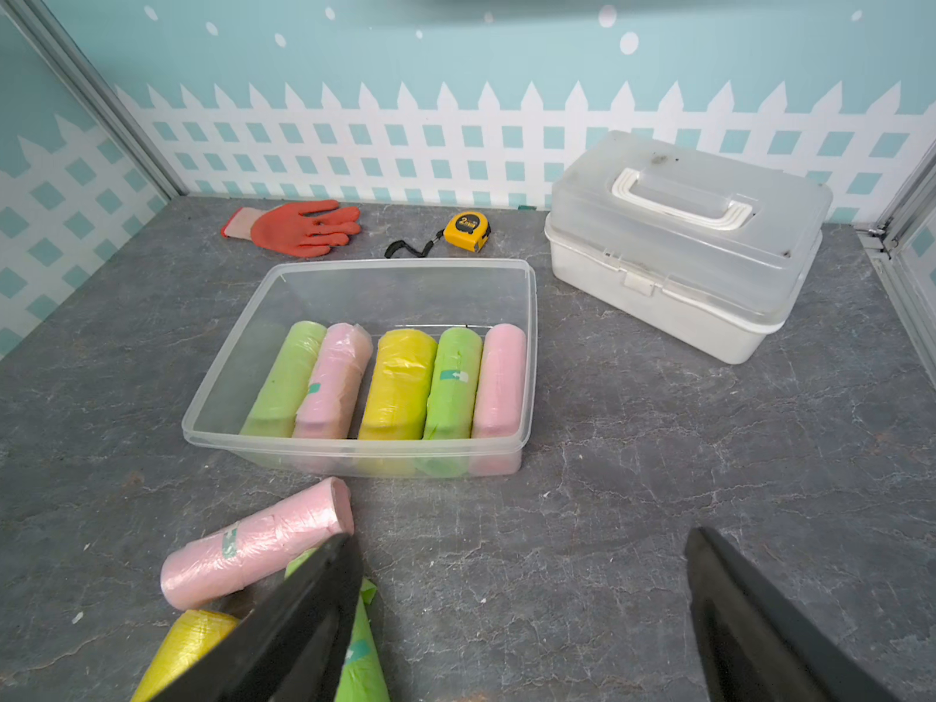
For alignment with the light green roll at (279, 398), what lateral step should the arm take?
Approximately 24.0 cm left.
Tell me the horizontal and vertical moves to align the end effector with the pink roll at (217, 564).
It needs 24.0 cm left and 19.8 cm down.
Determine the left-right offset of the yellow roll at (202, 627) from the fingertips.
Maybe 23.3 cm left.
What is the fingertip distance to the storage box at (681, 232)?
The gap is 35.2 cm.
Given the gripper's current pointing direction, how far ahead of the fingertips is the pink roll at (217, 564)?
Around 13.9 cm to go.
